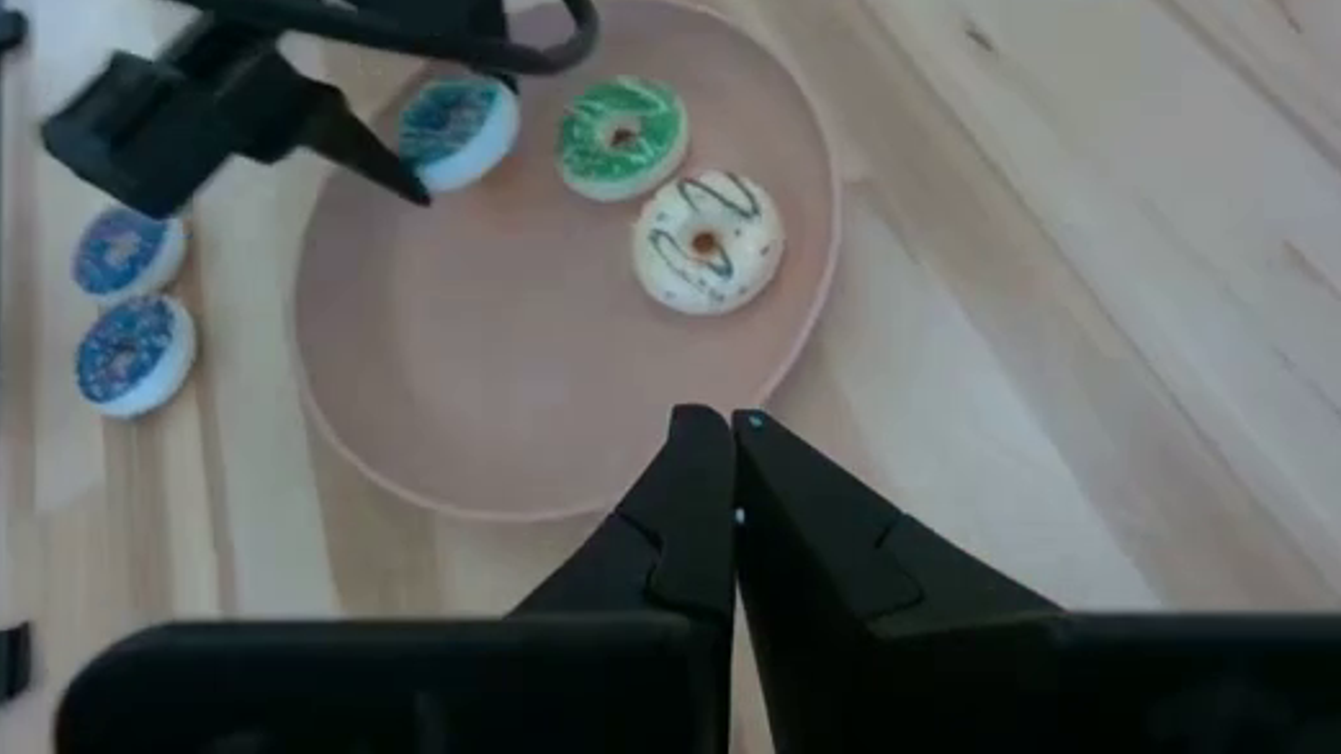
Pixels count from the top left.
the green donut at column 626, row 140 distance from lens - 11.4 in
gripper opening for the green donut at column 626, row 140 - 1.8 in
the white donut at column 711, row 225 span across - 1.9 in
